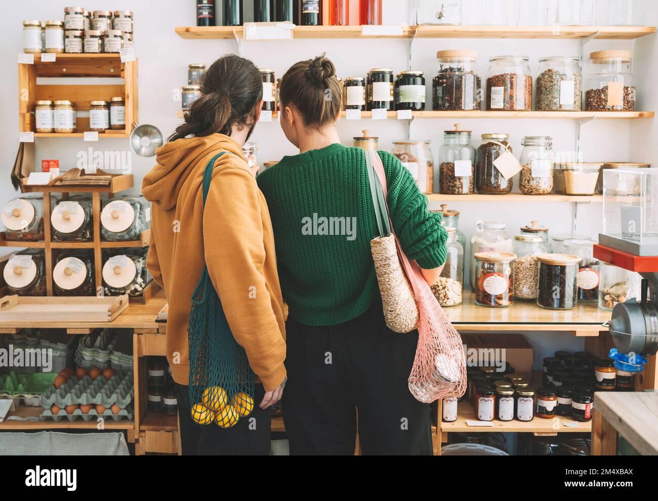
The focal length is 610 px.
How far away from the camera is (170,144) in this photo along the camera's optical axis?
1.39 m

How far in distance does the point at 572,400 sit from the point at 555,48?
1.46 meters

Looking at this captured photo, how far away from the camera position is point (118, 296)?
93.0 inches

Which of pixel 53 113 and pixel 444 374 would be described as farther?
pixel 53 113

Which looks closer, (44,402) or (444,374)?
(444,374)

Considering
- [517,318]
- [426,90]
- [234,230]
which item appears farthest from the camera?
[426,90]

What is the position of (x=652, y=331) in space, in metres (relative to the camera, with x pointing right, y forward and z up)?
(0.58, 1.08, -0.14)

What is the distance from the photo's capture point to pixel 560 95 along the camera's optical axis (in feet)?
7.95

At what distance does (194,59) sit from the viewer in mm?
2611

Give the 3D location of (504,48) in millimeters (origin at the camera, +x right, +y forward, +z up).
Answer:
(752, 2588, 865)

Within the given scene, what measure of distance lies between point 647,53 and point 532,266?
1.02 metres

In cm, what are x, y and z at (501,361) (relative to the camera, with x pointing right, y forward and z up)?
(72, 251, -46)

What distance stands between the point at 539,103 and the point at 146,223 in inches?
66.0

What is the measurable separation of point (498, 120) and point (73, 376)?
2.05 metres

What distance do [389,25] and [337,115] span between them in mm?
1221

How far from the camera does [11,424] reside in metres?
2.25

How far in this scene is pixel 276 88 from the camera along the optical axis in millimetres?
2494

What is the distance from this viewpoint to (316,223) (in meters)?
1.43

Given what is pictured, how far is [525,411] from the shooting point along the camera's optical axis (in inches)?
87.9

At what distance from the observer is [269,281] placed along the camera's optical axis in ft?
4.62

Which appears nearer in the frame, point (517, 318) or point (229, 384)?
point (229, 384)

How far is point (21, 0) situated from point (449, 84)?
1.85 metres

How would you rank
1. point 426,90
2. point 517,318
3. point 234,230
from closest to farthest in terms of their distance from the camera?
point 234,230 → point 517,318 → point 426,90
